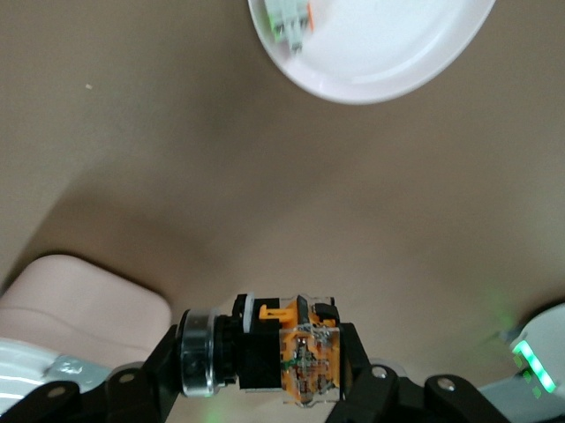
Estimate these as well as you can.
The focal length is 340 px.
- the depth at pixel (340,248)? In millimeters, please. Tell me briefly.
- Looks like 446 mm.
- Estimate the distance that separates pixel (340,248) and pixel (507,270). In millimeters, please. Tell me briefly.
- 252 mm
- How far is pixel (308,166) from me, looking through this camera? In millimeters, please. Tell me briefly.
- 363 mm from the camera.
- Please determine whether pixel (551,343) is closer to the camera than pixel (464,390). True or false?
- False
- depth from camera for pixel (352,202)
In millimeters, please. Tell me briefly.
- Looks like 396 mm.
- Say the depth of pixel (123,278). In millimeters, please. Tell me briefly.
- The depth is 460 mm.
